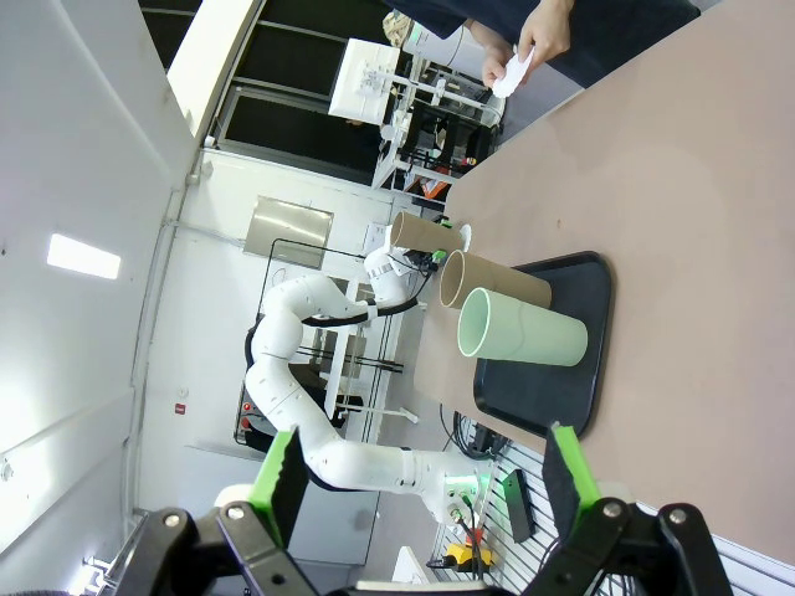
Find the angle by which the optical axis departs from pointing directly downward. Around 76 deg.
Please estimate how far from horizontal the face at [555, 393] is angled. Around 1 deg.
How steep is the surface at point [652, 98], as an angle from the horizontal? Around 0 deg.
